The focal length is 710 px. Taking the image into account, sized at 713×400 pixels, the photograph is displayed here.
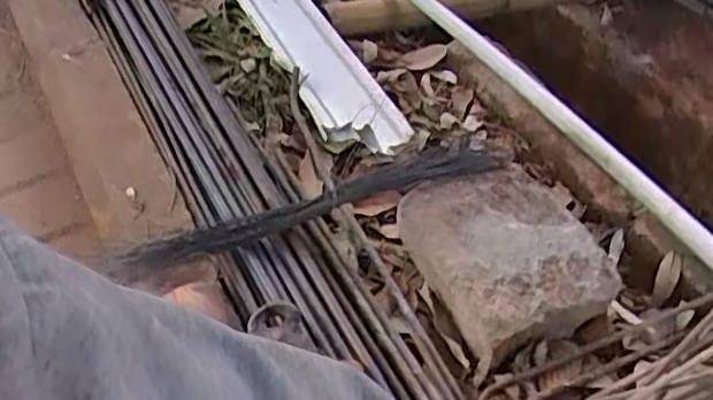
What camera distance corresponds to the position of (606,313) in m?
0.700

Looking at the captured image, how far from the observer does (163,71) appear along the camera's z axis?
2.741 ft

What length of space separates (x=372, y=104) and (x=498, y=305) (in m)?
0.264

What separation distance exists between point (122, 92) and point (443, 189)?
40.1 cm

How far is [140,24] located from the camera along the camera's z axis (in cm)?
88.3

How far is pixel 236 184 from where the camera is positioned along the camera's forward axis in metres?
0.741

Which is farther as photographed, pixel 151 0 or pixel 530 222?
pixel 151 0

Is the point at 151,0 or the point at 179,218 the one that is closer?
the point at 179,218

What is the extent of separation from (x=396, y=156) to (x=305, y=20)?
21.5 cm

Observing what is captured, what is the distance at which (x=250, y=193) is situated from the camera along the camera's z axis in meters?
0.727

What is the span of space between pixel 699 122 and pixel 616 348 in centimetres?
62.5

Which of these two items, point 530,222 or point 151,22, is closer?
point 530,222

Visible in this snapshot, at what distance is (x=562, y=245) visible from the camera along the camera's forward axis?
689 mm

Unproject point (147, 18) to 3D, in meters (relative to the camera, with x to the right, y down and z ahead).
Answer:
(-0.259, -0.225, 0.880)

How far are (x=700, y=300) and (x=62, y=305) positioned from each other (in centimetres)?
66.6

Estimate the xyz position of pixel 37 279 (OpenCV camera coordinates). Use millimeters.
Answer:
(-93, 23, 208)

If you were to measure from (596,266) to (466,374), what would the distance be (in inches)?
6.40

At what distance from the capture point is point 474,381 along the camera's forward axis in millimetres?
683

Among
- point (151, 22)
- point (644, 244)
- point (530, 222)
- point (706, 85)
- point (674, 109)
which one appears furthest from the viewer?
point (706, 85)

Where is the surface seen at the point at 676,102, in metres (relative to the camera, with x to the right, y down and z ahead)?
(0.517, -0.157, 1.146)

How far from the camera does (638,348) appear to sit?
69.9cm

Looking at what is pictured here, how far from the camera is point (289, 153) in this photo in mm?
822

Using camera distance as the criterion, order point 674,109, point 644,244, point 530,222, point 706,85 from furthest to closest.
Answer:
1. point 706,85
2. point 674,109
3. point 644,244
4. point 530,222
